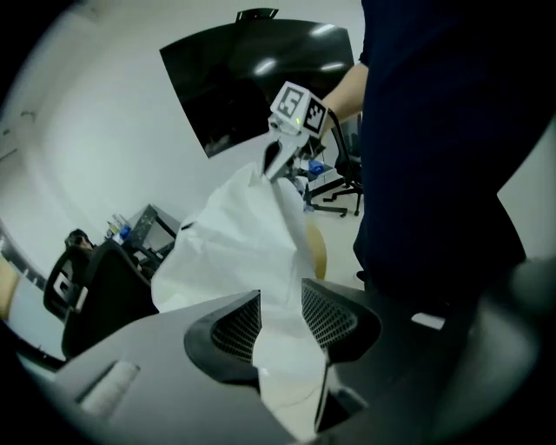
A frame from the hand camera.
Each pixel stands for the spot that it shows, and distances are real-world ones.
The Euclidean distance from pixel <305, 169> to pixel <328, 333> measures 1091mm.
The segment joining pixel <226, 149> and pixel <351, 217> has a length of 1320mm.
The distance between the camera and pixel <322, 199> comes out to 1627mm.
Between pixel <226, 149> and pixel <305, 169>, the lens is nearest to pixel <226, 149>.
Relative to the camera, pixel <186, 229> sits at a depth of 1093mm.
